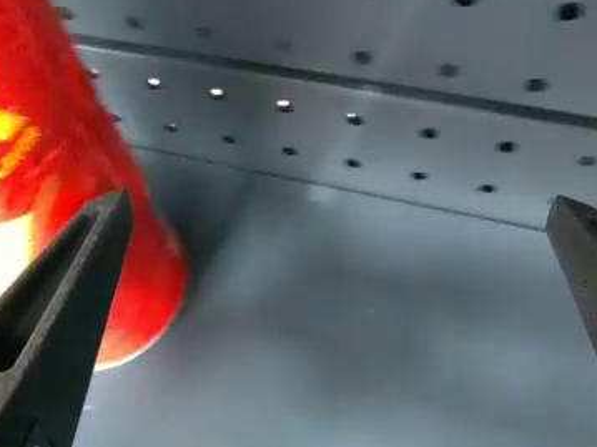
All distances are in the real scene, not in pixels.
Length of the straight line joining the spot at pixel x=473, y=409 and the spot at pixel x=551, y=278? Roughly is fine. Say it as you would aloud. Answer: sixty-two millimetres
What distance separates the spot at pixel x=276, y=386 from the spot at pixel x=408, y=203? Roughly is fine. Say it as you would aloud. Answer: ninety-two millimetres
Work out how far the spot at pixel x=223, y=142 is from the camera's viewpoint. Roughly is fine. Say it as you would aloud. Answer: two hundred thirty-three millimetres
In this photo, does the spot at pixel x=276, y=386 lie less than 110 millimetres from the point the shot was taken from? Answer: no
Is the spot at pixel x=551, y=278 located more distant from the camera compared to the spot at pixel x=143, y=25? Answer: yes
